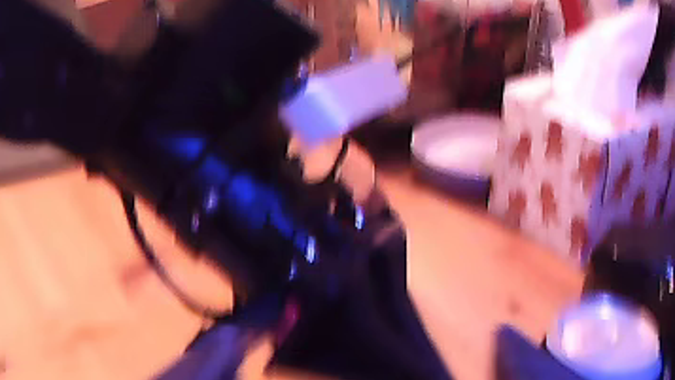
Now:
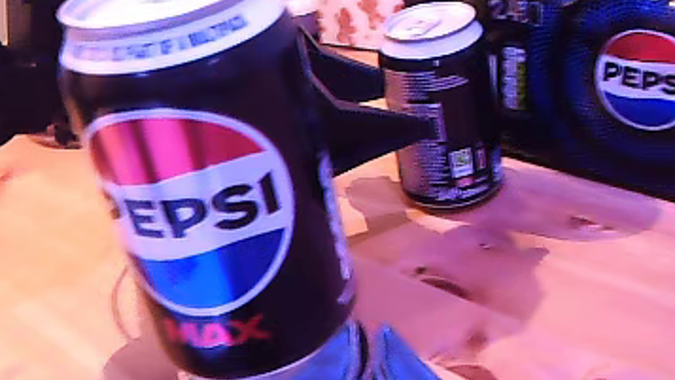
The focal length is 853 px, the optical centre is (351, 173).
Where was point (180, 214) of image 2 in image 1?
out of view
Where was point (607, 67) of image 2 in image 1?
out of view
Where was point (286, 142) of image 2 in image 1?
moved
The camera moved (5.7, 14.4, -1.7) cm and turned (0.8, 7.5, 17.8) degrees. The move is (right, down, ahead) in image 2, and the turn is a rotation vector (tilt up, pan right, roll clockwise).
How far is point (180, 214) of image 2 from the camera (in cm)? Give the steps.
Match in image 1: out of view, so can't triangulate
Depth by eye ≈ 22.0 cm
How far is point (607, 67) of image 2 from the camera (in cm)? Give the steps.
Match in image 1: out of view, so can't triangulate
Depth by eye ≈ 47.9 cm
